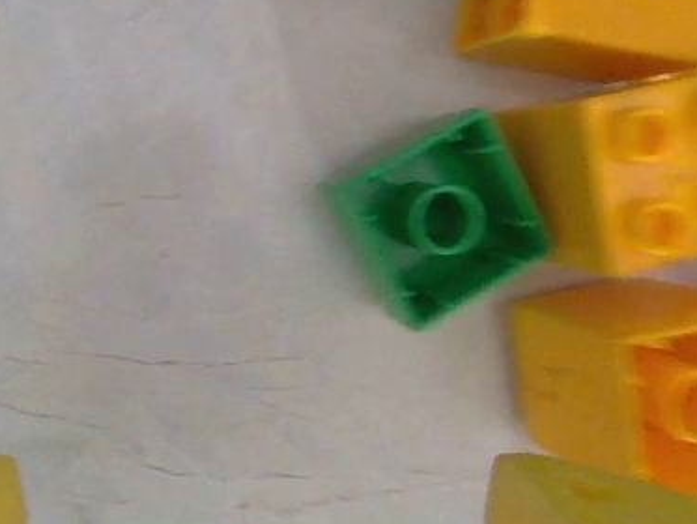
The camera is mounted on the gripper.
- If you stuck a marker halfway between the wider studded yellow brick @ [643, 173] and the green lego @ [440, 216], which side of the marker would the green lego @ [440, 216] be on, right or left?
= left
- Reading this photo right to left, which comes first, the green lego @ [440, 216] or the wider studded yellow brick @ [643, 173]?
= the wider studded yellow brick
